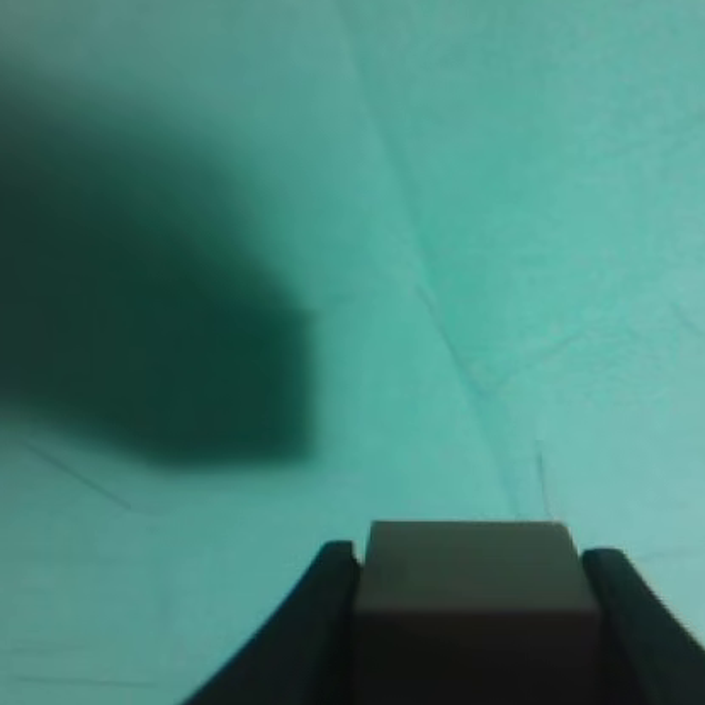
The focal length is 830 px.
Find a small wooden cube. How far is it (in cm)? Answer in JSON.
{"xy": [478, 615], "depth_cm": 10.2}
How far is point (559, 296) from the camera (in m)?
0.184
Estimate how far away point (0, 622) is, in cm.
17.8
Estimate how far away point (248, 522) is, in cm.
18.3
